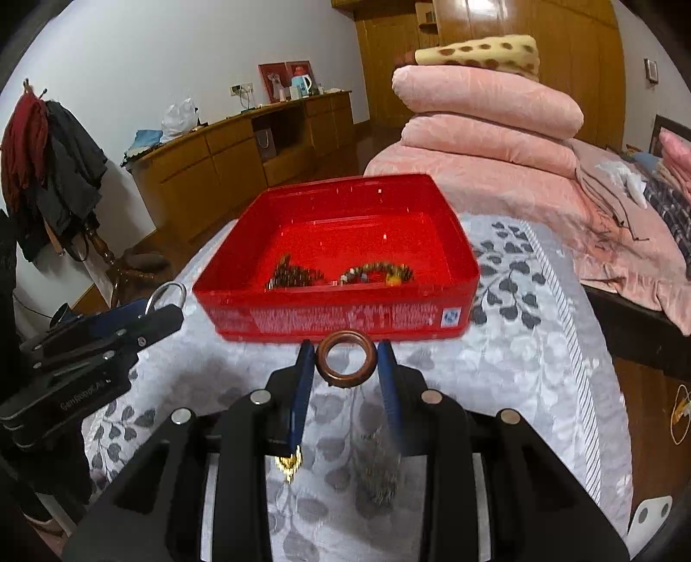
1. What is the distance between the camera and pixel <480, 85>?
55.2 cm
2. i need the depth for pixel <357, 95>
305.2 cm
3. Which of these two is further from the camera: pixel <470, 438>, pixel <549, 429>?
Pixel <549, 429>
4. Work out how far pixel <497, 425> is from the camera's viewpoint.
5.8 cm
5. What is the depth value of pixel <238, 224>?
30.2 cm
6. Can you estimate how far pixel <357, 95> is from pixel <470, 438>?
402.0 cm
